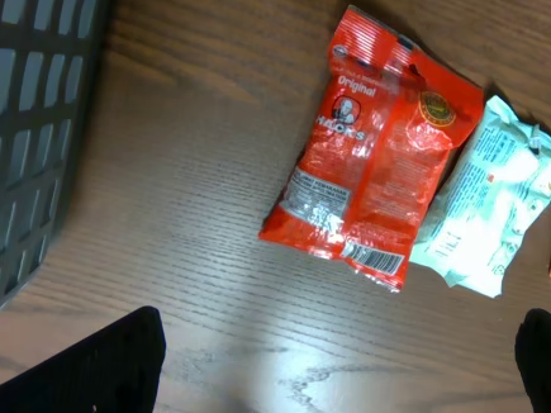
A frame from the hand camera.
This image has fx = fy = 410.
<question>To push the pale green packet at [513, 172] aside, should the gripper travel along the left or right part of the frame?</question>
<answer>right</answer>
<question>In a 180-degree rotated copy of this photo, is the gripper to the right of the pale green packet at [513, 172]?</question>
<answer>yes</answer>
